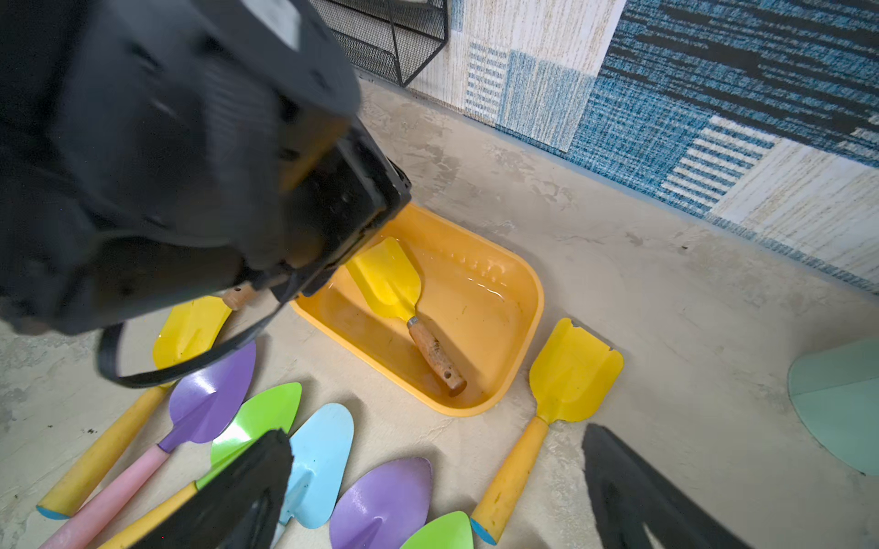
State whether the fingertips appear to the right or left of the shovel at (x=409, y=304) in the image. Right
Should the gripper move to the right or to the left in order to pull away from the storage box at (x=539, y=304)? Left
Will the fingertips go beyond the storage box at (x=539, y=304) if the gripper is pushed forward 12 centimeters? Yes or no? No
